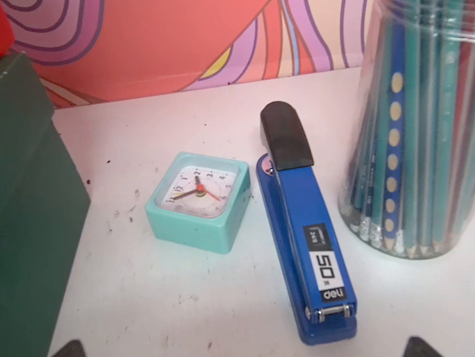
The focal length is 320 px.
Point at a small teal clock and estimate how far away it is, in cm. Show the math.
Location: (196, 205)
Opposite edges: (187, 244), (208, 156)
Apparent size = sqrt((208 - 187)^2 + (244 - 156)^2) = 90 px
Actual size: about 6.4 cm
Depth = focal length * actual size / apparent size = 320 * 6.4 / 90 = 22.8 cm
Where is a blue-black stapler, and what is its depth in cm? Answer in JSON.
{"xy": [322, 294], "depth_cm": 16.6}
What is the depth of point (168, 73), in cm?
41.6
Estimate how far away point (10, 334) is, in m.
0.149
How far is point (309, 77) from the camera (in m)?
0.396
